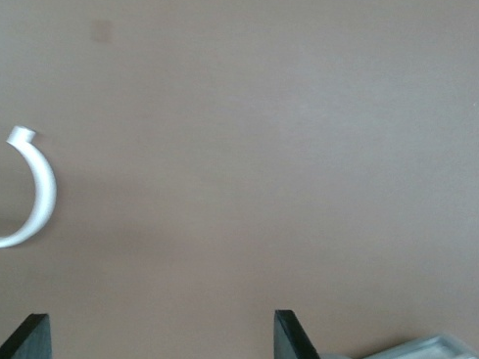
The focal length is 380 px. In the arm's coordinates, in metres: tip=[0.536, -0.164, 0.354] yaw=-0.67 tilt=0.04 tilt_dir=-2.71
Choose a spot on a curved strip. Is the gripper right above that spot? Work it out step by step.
Curved strip: at (45, 201)
Going straight down, the gripper lands at: (186, 189)
Error right in the picture ≈ -0.195 m
Error up in the picture ≈ -0.012 m
Picture right, in the arm's axes = (cos(yaw), sin(yaw)) = (cos(-0.67), sin(-0.67)) = (0.784, -0.621)
Picture up, in the arm's axes = (-sin(yaw), cos(yaw)) = (0.621, 0.784)
Move = error right × picture right + error up × picture up = -0.195 × (0.784, -0.621) + (-0.012) × (0.621, 0.784) = (-0.160, 0.112) m
Target = tip + move = (0.536, -0.164) + (-0.160, 0.112) = (0.376, -0.052) m
Length of the move = √((-0.160)² + 0.112²) = 0.195 m
Lined up (within 0.02 m)? 0.195 ≥ 0.02, so no
